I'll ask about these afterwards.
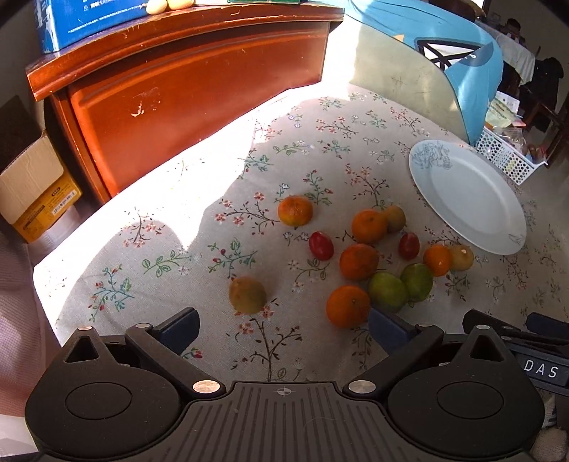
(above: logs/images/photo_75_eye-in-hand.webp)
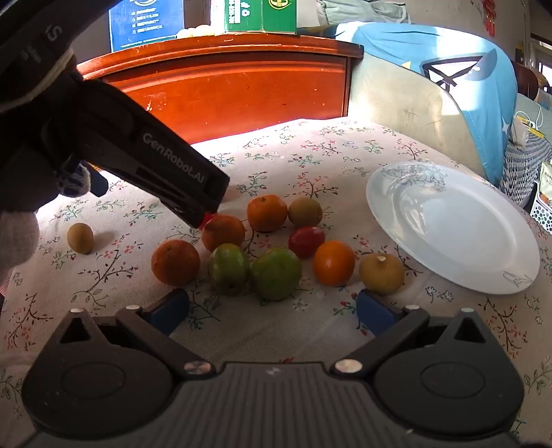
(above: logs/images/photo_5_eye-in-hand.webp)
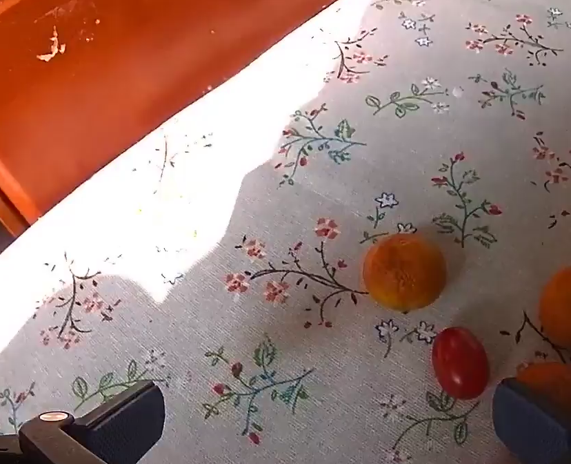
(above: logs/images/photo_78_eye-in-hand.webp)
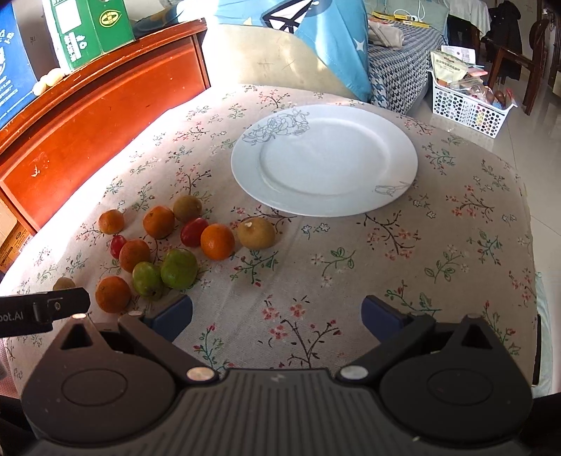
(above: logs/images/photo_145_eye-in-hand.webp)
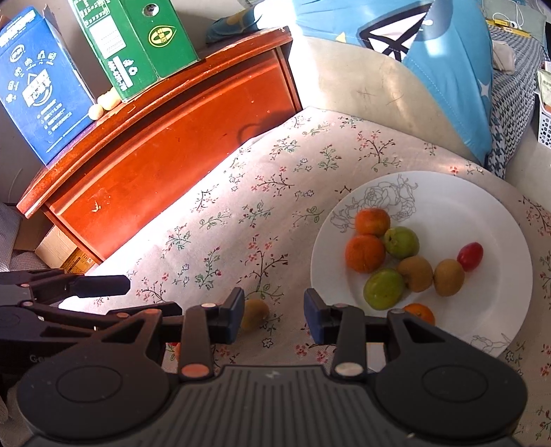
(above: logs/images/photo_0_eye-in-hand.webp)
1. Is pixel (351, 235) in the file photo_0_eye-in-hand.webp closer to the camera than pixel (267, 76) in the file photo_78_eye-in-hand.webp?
Yes.
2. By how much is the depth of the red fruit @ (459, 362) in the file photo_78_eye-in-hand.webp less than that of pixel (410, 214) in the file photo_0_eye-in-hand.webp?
6.5 centimetres.
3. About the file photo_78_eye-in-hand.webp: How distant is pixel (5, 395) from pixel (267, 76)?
22.4 centimetres.
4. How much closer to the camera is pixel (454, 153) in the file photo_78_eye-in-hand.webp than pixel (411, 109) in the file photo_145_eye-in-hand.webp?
52.6 centimetres.
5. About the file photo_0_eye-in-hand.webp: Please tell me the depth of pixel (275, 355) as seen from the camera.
19.5 centimetres.
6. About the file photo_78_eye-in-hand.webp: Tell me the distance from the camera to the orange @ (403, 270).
17.9 centimetres.
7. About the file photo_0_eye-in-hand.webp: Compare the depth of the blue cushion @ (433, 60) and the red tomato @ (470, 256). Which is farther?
The blue cushion.
